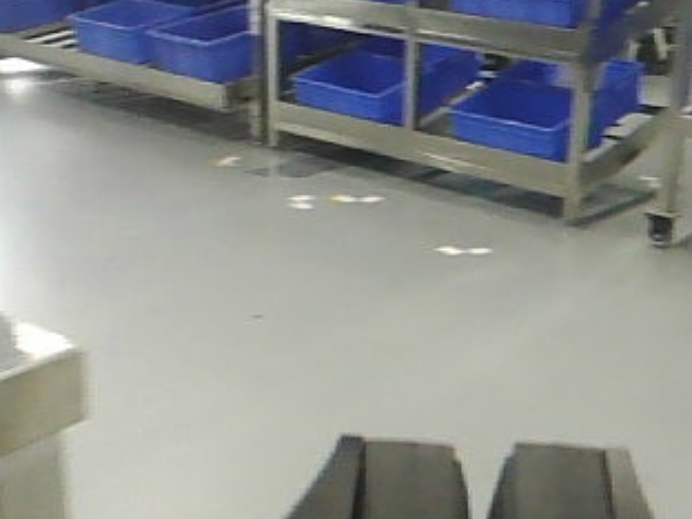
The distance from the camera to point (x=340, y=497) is 0.1 meters.
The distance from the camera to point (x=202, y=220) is 3.1 meters.
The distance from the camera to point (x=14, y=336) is 0.5 meters.
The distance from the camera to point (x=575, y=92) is 3.0 meters.
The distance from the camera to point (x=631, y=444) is 1.9 meters.
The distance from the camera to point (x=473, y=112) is 3.4 meters.
